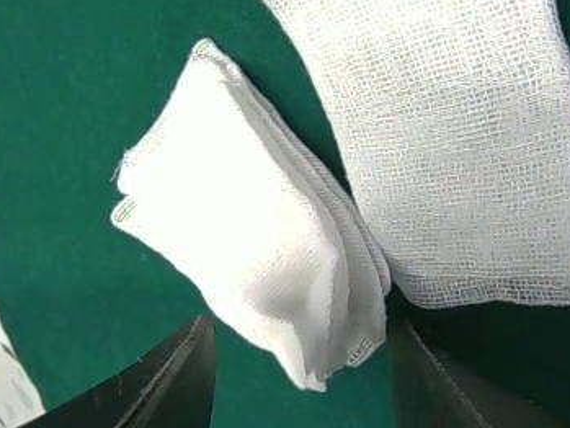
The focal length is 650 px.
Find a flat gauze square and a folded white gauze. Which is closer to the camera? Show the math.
Flat gauze square: pixel (458, 116), depth ≈ 10.9 cm
Folded white gauze: pixel (247, 237), depth ≈ 13.5 cm
Depths: 10.9 < 13.5
Answer: flat gauze square
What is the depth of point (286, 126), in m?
0.14
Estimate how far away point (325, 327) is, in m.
0.13
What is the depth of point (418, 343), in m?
0.12
